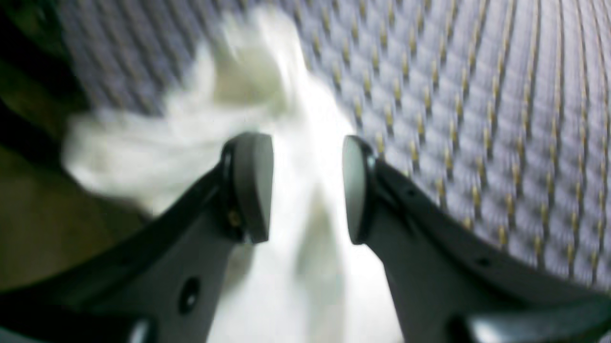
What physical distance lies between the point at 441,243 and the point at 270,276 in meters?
0.151

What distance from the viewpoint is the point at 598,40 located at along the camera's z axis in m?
0.243

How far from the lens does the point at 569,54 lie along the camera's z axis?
236 millimetres

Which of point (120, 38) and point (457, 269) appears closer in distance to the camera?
point (457, 269)

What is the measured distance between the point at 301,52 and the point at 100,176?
0.611ft

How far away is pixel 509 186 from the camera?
21.1cm

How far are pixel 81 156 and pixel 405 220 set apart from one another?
0.234 meters

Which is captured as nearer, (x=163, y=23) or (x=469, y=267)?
(x=469, y=267)

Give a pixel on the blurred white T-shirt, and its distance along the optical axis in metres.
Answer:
[286,119], 0.212 metres

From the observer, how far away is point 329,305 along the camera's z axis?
0.608 ft

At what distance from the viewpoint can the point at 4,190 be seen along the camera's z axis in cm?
92.8

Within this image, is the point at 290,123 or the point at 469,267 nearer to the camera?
the point at 469,267

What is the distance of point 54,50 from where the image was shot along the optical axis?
3.003ft

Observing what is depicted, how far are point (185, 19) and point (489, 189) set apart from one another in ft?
0.966

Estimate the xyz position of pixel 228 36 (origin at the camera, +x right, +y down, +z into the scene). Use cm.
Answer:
(-6.8, -11.8, 22.7)

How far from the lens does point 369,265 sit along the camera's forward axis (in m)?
0.191

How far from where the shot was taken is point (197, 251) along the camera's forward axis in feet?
0.237

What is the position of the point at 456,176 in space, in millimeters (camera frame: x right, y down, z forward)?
(121, 3, 210)
